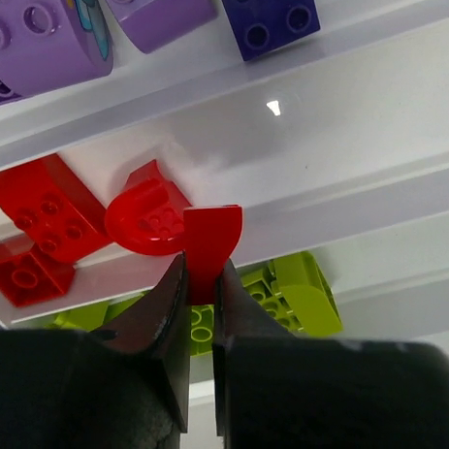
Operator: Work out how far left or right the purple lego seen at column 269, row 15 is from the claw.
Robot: My estimate is 2.3 cm to the right.
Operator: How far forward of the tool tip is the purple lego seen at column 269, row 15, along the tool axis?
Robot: 6.6 cm forward.
